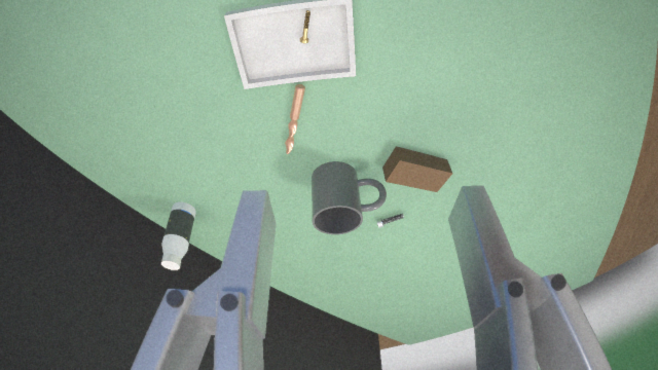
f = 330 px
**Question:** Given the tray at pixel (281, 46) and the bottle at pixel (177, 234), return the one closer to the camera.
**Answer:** tray

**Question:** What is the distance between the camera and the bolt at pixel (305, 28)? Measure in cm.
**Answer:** 29.7

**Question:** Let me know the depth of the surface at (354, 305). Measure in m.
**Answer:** 0.899

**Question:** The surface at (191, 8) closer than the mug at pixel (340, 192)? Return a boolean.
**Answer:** True

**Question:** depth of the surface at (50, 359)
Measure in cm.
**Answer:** 36.8

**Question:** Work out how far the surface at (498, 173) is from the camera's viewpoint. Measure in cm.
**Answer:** 49.0

